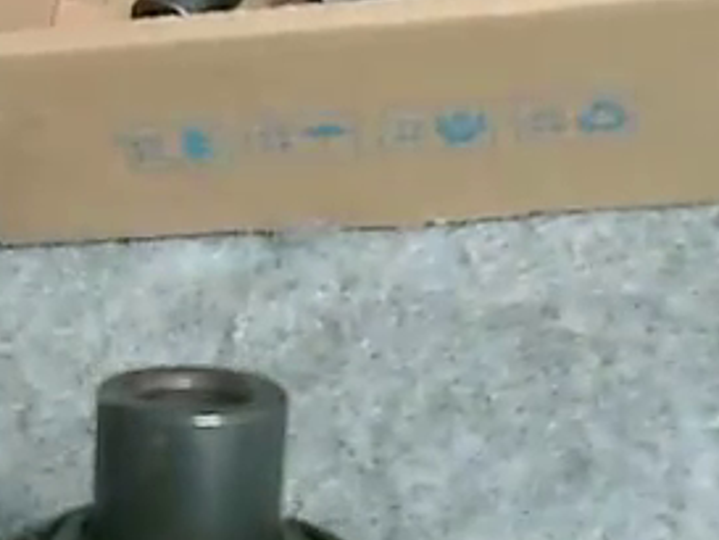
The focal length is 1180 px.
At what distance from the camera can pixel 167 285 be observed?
0.217 m

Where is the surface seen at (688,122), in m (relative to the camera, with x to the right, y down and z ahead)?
(0.052, -0.023, 0.197)

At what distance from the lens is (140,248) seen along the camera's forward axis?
223mm

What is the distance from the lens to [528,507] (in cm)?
18.3

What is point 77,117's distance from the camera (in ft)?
0.637

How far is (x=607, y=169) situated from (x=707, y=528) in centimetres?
6.2

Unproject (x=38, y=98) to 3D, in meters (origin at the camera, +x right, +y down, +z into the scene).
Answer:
(-0.052, -0.028, 0.191)

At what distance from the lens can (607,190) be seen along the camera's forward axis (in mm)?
210

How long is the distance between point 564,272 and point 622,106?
31 millimetres

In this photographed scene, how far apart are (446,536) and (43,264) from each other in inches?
3.72

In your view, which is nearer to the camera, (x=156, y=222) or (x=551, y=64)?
(x=551, y=64)

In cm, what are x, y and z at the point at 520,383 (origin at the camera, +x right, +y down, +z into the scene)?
(2.6, 1.8, 19.6)

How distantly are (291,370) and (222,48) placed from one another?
5.6 cm

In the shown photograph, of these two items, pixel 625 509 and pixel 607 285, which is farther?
pixel 607 285

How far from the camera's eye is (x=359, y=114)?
19.5 centimetres

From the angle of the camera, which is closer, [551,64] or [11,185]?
[551,64]

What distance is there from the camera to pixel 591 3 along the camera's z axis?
0.177 m

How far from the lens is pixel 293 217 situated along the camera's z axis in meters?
0.217

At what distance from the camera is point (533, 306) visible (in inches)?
8.06

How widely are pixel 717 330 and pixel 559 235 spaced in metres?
0.032

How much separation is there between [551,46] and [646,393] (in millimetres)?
56
